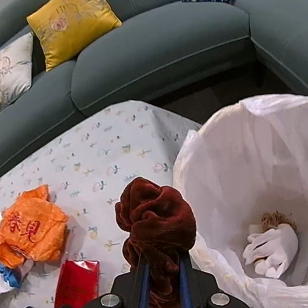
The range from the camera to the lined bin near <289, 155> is 30.9 centimeters.
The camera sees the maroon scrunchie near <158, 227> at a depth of 9.7 centimeters.
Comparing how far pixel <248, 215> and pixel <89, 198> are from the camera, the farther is pixel <248, 215>.
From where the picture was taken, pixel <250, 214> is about 38.6 centimeters away.
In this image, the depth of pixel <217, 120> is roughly 28.4 centimeters.
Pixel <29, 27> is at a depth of 107.4 centimeters.
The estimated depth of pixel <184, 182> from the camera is 24.3 centimeters.
